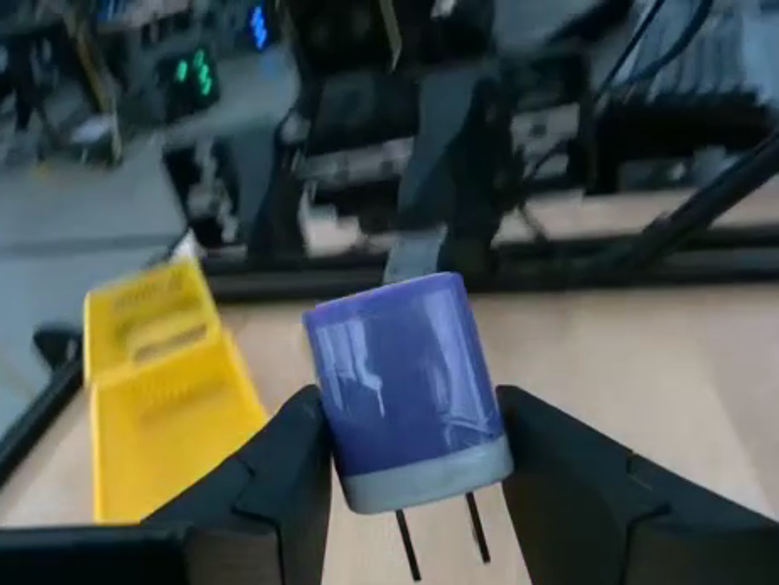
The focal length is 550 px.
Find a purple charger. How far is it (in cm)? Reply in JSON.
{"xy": [410, 405], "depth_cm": 8.7}
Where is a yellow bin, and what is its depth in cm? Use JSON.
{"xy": [177, 413], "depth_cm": 45.3}
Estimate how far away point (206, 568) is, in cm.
4.2
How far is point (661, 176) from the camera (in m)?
0.614
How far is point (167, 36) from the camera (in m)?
4.551
